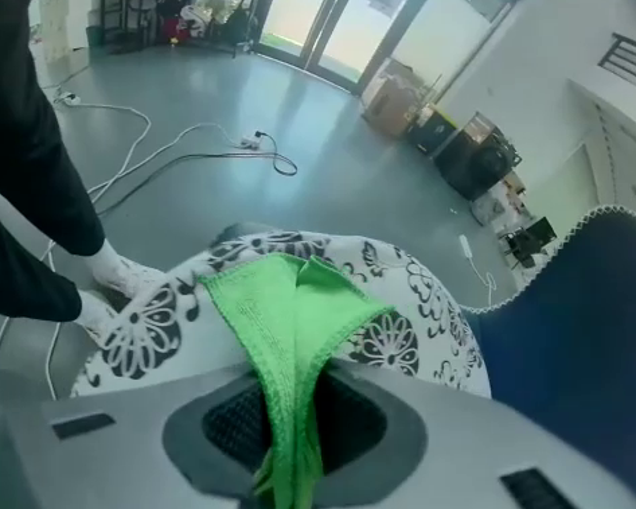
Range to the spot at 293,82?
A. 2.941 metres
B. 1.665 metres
B
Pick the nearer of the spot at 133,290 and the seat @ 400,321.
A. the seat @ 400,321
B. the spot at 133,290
A
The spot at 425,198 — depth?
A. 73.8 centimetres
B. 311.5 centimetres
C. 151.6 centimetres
C
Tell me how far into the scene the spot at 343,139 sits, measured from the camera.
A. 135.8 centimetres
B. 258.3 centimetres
A
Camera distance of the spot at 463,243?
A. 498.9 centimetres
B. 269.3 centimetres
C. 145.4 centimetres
C
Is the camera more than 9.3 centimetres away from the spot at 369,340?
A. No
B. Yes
B
